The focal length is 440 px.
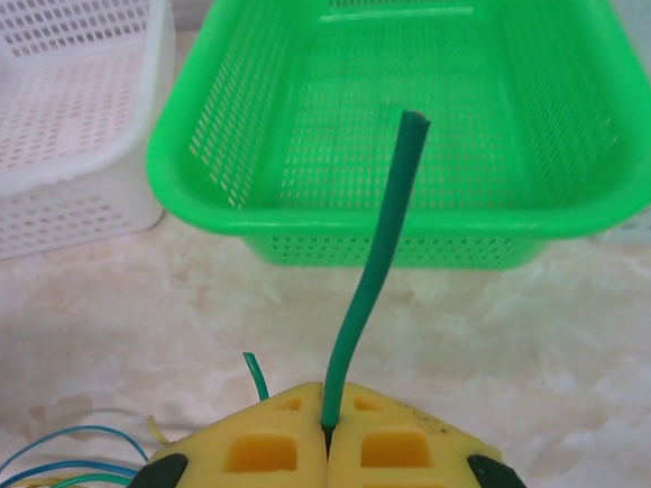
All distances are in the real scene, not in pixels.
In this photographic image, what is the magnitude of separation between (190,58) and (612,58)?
0.814ft

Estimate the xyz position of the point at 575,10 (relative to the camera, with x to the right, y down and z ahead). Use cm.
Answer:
(16.0, -15.0, 27.9)

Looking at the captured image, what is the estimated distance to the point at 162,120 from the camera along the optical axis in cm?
25.0

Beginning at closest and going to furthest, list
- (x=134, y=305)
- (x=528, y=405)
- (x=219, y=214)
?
(x=219, y=214) → (x=528, y=405) → (x=134, y=305)

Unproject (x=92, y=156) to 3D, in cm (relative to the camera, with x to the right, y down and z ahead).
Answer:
(-12.3, -4.6, 23.1)

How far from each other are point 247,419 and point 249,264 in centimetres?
23.5

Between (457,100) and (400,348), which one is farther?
(457,100)

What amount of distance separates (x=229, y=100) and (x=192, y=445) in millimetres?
274

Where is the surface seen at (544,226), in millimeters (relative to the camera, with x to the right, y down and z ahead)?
(92, -8, 183)

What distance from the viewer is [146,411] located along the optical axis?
0.844 feet

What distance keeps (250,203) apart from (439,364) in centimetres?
16.7

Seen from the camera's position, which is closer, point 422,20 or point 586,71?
point 586,71

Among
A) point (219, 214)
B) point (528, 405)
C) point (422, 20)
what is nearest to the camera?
point (219, 214)

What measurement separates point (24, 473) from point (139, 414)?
6.5 cm

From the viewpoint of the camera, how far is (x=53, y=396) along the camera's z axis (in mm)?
269

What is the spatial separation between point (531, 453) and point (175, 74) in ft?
1.457

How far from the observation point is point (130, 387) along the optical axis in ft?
0.874

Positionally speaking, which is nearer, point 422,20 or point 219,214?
point 219,214

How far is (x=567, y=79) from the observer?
277 mm

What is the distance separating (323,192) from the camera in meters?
0.331

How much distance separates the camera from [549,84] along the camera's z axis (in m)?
0.300

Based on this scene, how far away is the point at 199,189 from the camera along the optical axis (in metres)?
0.246

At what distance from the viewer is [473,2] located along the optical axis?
430 millimetres
